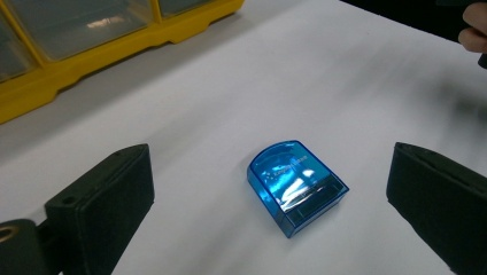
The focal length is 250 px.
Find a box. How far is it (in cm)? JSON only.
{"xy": [298, 186], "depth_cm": 16.7}
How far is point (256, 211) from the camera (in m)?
0.175
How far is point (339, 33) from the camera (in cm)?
34.3
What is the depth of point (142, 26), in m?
0.267
